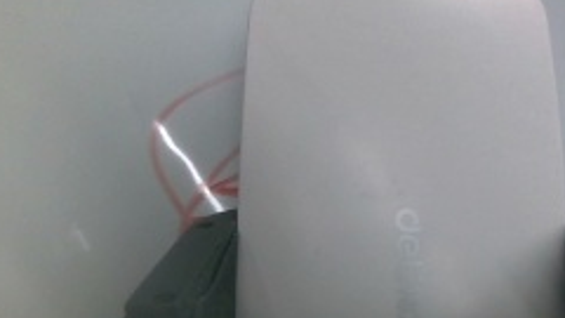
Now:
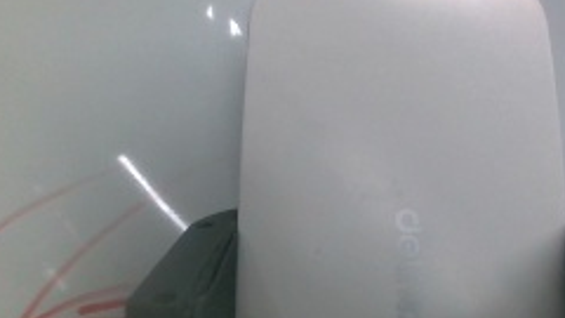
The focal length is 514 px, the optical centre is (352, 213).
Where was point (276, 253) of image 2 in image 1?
moved
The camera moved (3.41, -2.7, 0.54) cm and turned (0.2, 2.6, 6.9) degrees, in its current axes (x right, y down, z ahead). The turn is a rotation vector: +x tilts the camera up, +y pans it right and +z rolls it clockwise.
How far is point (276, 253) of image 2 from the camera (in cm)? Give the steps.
Same point in image 1: it moved, so can't triangulate
Depth ~ 8.9 cm
